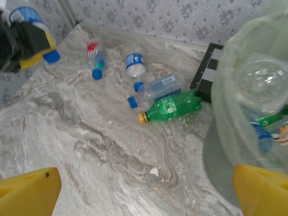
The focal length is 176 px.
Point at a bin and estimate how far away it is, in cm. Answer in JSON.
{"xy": [232, 85], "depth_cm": 17.1}
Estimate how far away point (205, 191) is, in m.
0.380
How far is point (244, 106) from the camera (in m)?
0.189
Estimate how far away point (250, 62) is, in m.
0.190
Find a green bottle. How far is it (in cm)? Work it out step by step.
Position in the image: (170, 107)
Opposite edges: (138, 116), (200, 98)
Size in the image = sqrt((200 - 138)^2 + (116 - 98)^2) = 65 px
Physical size: about 15.9 cm
Depth = focal length * physical size / size in the image = 176 * 15.9 / 65 = 43.1 cm
